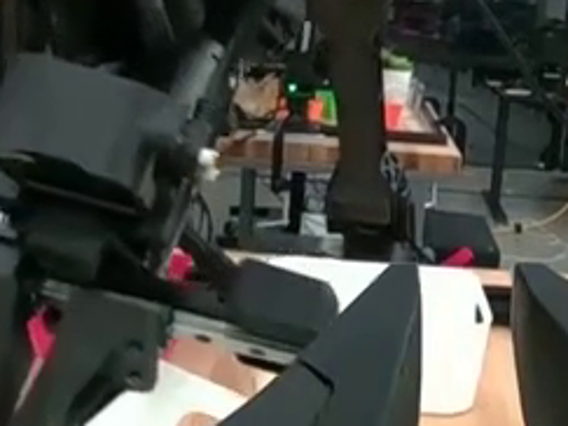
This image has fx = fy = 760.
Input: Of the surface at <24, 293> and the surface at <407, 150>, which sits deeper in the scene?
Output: The surface at <407, 150>
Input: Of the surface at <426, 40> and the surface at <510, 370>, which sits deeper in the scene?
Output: The surface at <426, 40>
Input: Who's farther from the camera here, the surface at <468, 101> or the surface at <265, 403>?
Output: The surface at <468, 101>
